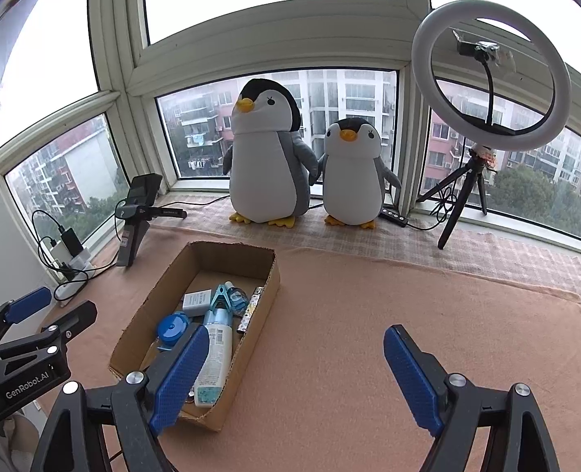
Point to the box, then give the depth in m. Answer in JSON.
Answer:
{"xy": [271, 276], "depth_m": 0.345}

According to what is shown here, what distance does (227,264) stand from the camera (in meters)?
0.423

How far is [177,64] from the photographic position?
1.459 feet

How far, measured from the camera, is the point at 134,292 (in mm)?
420

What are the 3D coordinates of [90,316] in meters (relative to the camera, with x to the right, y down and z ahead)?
(-0.152, 0.056, 0.139)

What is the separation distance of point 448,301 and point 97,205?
0.878m

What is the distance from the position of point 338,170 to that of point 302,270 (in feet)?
0.645

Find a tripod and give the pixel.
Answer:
(491, 76)

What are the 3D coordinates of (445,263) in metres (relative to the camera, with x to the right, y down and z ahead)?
(0.290, 0.046, 0.405)

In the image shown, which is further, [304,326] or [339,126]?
[339,126]

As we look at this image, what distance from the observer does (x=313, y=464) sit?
0.624ft

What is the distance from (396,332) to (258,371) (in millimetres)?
255

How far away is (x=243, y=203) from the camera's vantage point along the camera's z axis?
0.532m

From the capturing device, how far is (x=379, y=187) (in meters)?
0.454

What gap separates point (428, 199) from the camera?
0.538 meters

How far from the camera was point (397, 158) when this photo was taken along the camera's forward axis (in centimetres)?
48.2

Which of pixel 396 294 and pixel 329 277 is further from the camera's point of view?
pixel 329 277

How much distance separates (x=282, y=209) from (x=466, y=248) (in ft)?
1.295

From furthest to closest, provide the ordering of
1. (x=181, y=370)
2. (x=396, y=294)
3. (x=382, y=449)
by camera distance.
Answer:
1. (x=396, y=294)
2. (x=382, y=449)
3. (x=181, y=370)
